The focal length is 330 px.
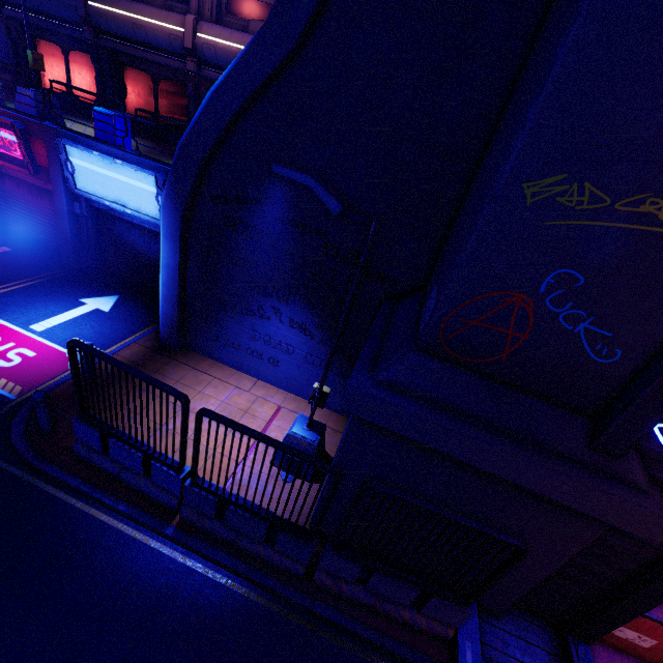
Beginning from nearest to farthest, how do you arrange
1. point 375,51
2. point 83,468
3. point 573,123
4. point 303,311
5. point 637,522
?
point 573,123 → point 637,522 → point 375,51 → point 83,468 → point 303,311

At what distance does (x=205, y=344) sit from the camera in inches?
396

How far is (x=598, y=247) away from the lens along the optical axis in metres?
3.68

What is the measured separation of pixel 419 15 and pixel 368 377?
6.03 m

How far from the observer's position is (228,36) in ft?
40.7

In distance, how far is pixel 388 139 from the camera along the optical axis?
6.39 metres

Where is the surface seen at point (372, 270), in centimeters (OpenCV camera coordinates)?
(94, -139, 759)

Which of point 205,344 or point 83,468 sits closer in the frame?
point 83,468

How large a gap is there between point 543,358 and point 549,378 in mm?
317

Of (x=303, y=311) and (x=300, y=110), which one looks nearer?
(x=300, y=110)

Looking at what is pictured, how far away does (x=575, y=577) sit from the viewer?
5746 mm

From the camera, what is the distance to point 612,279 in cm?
377

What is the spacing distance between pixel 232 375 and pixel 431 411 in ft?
22.6

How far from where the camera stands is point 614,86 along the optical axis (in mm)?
3105

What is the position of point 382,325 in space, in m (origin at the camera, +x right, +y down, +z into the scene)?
(0.98, -0.11, 6.34)

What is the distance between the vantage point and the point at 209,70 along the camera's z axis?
526 inches

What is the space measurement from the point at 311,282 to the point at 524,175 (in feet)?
17.3

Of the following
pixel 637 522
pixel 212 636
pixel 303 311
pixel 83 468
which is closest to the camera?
pixel 637 522

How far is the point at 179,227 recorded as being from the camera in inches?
323

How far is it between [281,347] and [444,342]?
18.1 feet

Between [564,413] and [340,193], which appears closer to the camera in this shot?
[564,413]

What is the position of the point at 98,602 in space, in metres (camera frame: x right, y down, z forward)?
(-3.61, 4.20, 5.14)

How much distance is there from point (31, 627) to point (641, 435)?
8.70 metres
